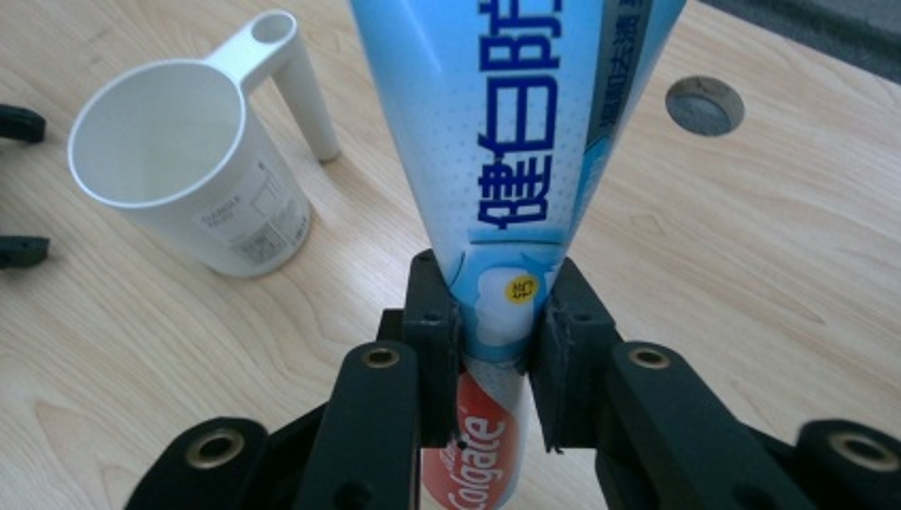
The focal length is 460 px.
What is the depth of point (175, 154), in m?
0.24
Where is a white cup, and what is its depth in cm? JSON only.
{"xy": [185, 168], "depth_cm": 24.8}
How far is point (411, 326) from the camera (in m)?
0.08
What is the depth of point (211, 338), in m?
0.26
